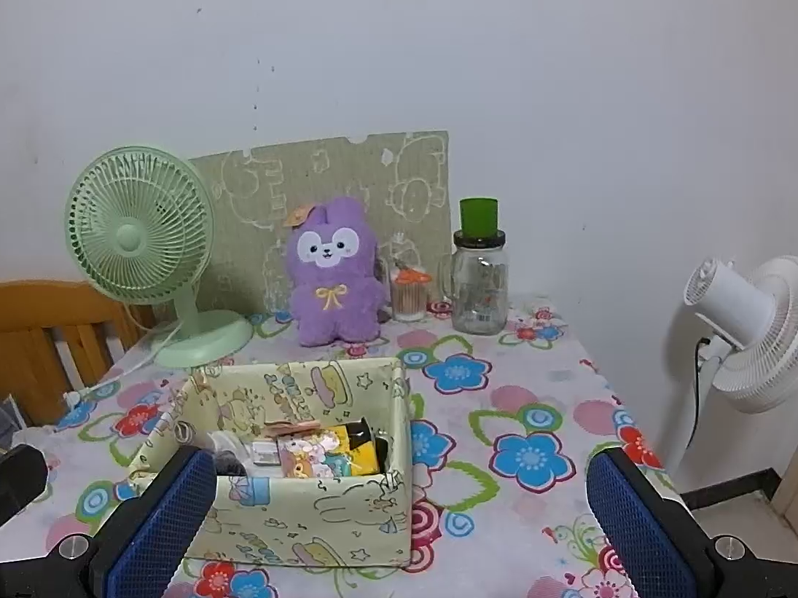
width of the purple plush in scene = 12.3 centimetres
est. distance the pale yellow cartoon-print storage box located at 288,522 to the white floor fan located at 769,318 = 74.6 centimetres
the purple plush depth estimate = 61.5 centimetres
